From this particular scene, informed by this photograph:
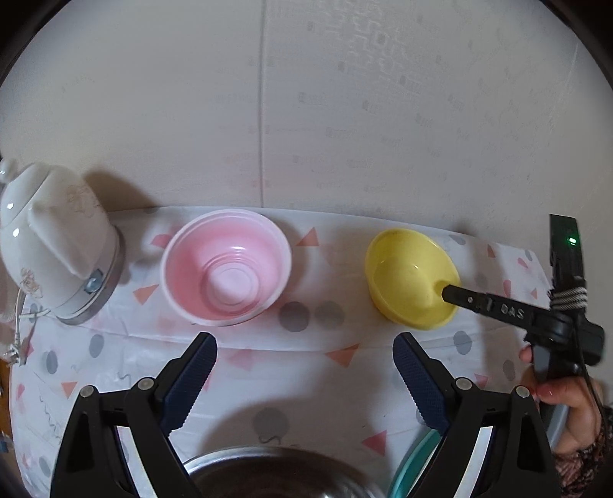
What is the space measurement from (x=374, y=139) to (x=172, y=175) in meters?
0.238

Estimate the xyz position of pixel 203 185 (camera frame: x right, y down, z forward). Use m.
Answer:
(-0.125, -0.100, 0.259)

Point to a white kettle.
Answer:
(54,237)

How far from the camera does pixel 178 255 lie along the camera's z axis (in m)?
0.194

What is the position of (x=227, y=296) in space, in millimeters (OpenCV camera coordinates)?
(-77, 30, 223)

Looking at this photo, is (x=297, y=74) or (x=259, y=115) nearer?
(x=297, y=74)

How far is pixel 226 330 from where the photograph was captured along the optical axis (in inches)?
8.06

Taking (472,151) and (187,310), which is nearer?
(187,310)

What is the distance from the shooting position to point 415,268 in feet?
0.831

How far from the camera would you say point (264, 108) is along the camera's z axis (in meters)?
0.188

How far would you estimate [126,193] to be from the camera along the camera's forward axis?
0.794ft

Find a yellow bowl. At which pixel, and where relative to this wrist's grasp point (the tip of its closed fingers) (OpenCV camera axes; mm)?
[405, 276], offset (114, -24, 119)

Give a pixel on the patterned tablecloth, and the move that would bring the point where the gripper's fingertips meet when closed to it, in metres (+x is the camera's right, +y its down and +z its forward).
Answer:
[306,383], offset (0.002, 0.067, 0.056)

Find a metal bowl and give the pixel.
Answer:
(268, 471)

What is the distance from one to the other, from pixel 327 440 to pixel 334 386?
0.166 ft

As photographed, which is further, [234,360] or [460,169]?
[460,169]

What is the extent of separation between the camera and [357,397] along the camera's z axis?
0.183 m

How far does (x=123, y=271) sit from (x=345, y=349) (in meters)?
0.264

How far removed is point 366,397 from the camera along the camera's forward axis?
183 mm

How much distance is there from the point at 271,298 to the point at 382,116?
20.8 centimetres

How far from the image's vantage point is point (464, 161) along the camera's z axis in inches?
9.28
